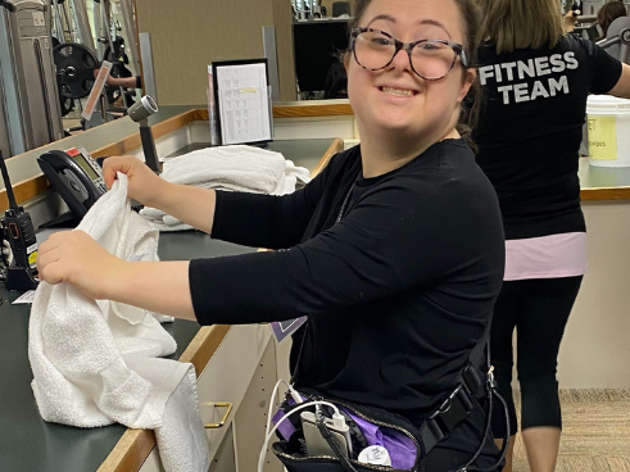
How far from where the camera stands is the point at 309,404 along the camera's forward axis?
1.11 meters

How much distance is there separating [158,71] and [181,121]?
58cm

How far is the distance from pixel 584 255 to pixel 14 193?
4.45 ft

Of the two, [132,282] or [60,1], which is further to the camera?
[60,1]

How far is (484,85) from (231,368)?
0.91m

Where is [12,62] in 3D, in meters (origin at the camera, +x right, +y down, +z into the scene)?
(-1.75, -1.01, 5.16)

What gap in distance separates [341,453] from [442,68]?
19.5 inches

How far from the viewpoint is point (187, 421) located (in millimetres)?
1220

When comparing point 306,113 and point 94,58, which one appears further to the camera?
point 94,58

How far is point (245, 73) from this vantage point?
10.7 feet

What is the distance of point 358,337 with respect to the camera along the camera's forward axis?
1107 millimetres

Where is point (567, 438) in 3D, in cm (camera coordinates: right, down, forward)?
(81, 65, 281)

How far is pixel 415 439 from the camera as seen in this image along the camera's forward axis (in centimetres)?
109

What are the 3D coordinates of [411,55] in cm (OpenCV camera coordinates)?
(12, -23, 110)

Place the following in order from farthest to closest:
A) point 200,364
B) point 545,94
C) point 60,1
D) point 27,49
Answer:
point 60,1 → point 27,49 → point 545,94 → point 200,364

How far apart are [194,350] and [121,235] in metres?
0.21

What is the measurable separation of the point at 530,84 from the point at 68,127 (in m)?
7.94

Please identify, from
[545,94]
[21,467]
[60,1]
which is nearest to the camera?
[21,467]

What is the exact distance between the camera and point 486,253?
3.52 ft

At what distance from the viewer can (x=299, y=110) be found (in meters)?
3.55

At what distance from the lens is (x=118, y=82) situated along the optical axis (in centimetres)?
537

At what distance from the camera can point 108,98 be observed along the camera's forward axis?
700cm
